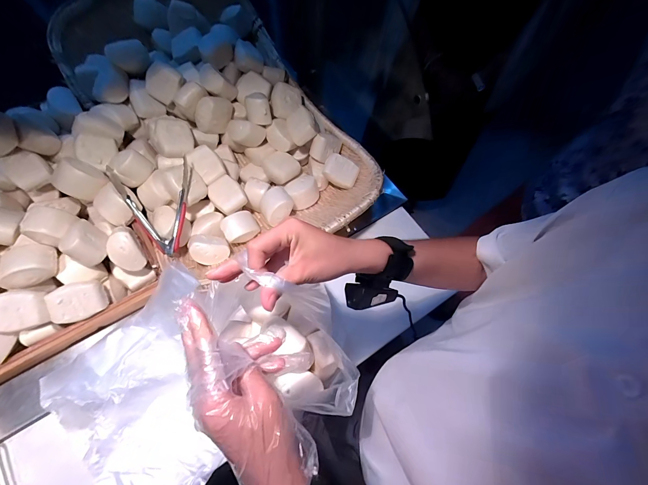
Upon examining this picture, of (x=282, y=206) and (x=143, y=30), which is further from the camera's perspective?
(x=143, y=30)

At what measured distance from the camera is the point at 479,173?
137.5cm

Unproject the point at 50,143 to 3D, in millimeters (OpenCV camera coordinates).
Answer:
(-560, -203, 609)

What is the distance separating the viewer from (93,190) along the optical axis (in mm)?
602

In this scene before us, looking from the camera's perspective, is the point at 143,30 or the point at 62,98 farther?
the point at 143,30

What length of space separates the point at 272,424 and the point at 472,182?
1.463 m

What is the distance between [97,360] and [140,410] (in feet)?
0.426

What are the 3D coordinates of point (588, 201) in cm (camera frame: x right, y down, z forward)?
(23.8, -3.7, 26.7)

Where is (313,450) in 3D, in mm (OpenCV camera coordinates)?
(-9, 168, 240)

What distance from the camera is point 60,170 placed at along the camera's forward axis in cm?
57.7

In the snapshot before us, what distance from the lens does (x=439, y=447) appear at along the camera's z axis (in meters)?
0.307

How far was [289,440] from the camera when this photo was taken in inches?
9.26

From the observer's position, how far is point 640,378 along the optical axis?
164 millimetres

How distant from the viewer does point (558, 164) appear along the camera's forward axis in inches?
29.32

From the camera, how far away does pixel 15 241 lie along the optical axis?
55.9 centimetres

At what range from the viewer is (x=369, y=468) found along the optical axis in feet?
1.500

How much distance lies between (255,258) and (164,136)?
0.542 m

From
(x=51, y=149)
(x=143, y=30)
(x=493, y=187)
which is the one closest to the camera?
(x=51, y=149)

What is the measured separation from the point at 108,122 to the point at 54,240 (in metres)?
0.274

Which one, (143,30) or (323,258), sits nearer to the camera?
(323,258)

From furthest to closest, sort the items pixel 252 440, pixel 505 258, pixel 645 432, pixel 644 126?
pixel 644 126
pixel 505 258
pixel 252 440
pixel 645 432

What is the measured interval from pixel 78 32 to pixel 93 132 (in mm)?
315

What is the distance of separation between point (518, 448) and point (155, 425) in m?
0.594
